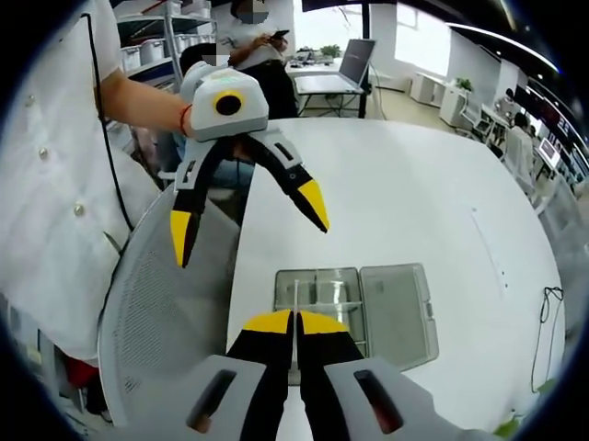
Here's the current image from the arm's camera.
Which one's further back, pixel [346, 106] or pixel [273, 288]? Reply in plain English.
=> I think pixel [346, 106].
How far into the scene is pixel [352, 119], counting from the camera? (Unit: cm) Reply in plain English.
=> I'd estimate 65.3 centimeters.
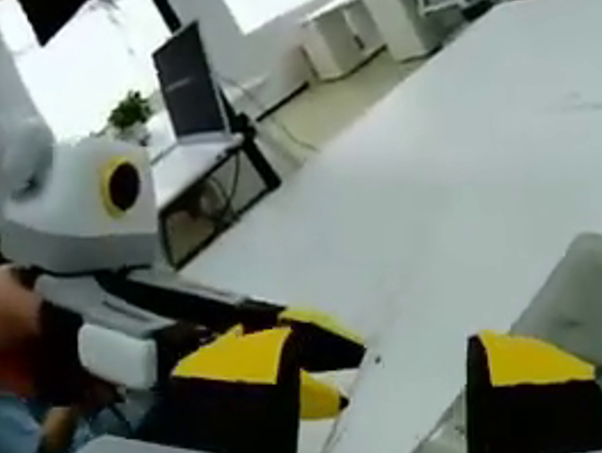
Which one's further back, pixel [399, 326] or pixel [241, 358]? Reply in plain English.
=> I think pixel [399, 326].
How far into the scene is pixel [127, 26], counting from the camera? (Unit: cm) Reply in plain English.
=> I'd estimate 441.4 centimeters.
